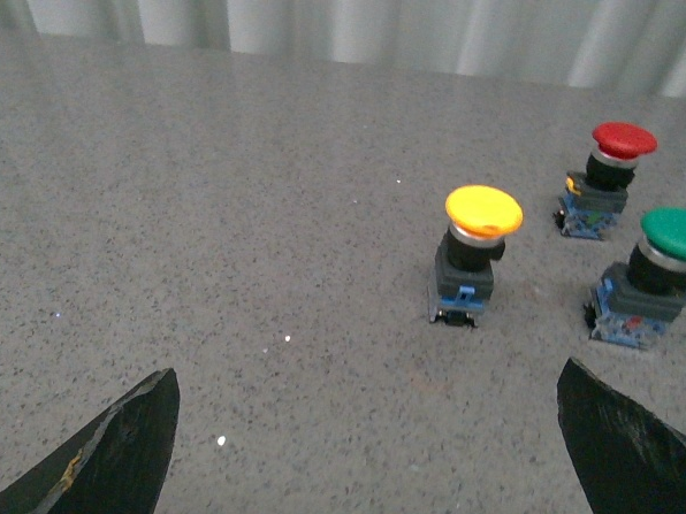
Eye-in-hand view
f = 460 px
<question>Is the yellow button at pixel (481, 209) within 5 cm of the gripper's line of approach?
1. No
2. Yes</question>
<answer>1</answer>
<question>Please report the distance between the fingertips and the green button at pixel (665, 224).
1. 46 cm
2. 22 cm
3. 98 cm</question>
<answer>2</answer>
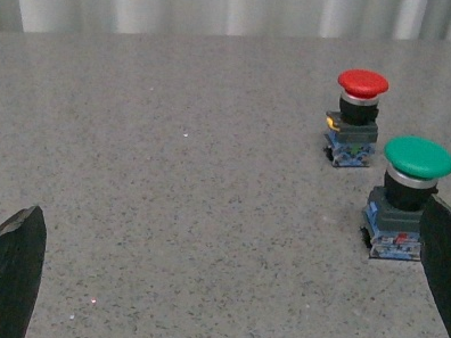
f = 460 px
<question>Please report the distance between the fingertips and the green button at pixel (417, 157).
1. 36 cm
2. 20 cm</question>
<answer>2</answer>
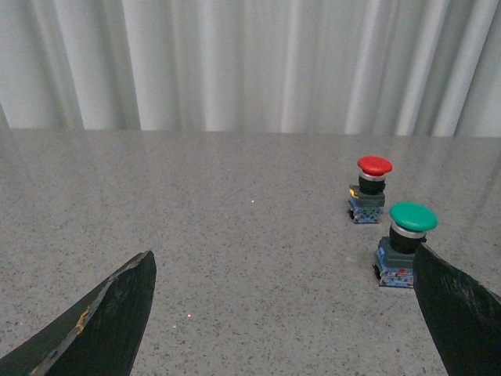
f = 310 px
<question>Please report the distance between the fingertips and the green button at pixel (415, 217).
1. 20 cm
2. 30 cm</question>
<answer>1</answer>
